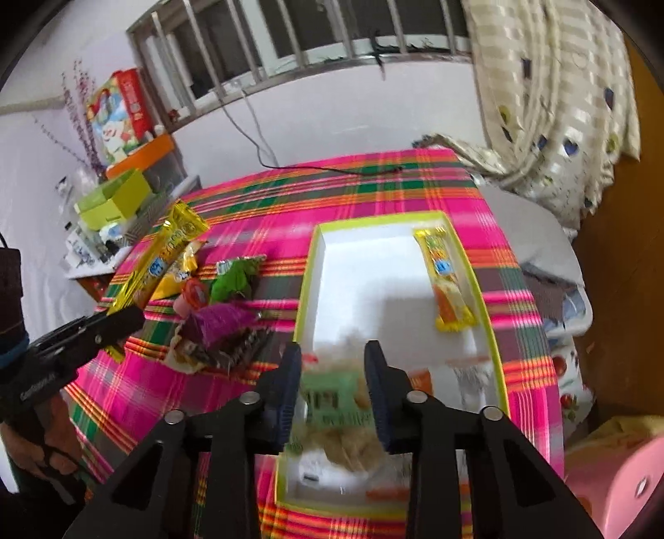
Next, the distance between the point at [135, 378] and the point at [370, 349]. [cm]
Approx. 32.7 centimetres.
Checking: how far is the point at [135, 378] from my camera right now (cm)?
Approx. 24.9 centimetres.
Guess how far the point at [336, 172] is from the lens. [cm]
Approx. 47.1 centimetres.
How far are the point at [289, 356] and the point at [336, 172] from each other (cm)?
Approx. 44.4 centimetres.
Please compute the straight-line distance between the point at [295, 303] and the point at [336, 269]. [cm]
Approx. 5.9 centimetres.
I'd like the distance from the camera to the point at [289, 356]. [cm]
Approx. 10.4 centimetres.
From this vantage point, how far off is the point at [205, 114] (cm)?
Approx. 64.7 centimetres.
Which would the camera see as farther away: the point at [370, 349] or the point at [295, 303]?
The point at [295, 303].
